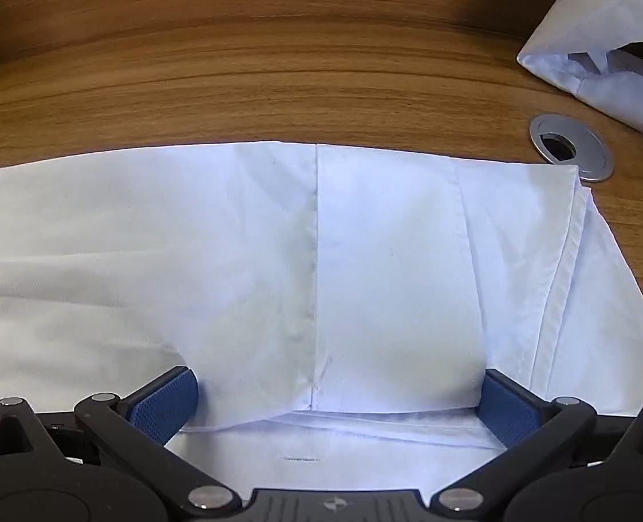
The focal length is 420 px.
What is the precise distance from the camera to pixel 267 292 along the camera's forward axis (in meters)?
0.15

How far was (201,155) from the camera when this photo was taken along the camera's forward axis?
205mm

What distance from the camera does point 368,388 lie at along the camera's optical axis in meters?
0.13

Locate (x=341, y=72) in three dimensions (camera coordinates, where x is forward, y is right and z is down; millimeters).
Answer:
(262, 13, -124)

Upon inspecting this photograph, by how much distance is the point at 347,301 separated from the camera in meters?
0.15

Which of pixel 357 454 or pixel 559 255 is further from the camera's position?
pixel 559 255

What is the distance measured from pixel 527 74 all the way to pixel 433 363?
0.24m

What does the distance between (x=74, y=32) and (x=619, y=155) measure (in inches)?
18.94

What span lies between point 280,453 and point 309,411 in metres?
0.02

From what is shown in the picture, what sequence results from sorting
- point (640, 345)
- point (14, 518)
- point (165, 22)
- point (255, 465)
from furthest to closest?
point (165, 22), point (640, 345), point (255, 465), point (14, 518)

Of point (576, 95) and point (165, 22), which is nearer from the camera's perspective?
point (576, 95)

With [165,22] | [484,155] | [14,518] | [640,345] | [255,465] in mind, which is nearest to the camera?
[14,518]

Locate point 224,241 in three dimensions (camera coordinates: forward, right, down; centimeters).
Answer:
(16.3, -3.8, -0.8)

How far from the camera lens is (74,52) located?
32.5cm

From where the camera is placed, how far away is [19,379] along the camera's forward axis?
5.16 inches

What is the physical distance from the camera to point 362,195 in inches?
6.91

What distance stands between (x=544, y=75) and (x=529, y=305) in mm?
197

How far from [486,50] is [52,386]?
339mm

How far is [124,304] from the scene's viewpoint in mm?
149

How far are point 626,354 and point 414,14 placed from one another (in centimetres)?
29.5

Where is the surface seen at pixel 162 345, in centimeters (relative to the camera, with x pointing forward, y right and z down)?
(14.0, -5.6, 2.9)

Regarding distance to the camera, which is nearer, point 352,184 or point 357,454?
point 357,454

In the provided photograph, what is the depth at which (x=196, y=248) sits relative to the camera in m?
0.16
